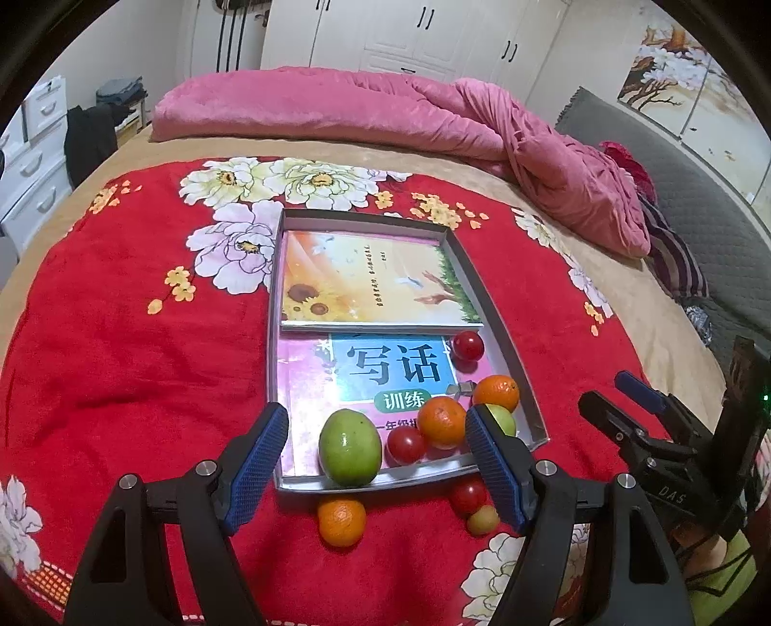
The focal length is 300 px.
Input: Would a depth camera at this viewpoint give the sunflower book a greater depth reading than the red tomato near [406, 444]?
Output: Yes
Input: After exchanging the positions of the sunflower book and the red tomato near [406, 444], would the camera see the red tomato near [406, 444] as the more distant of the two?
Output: Yes
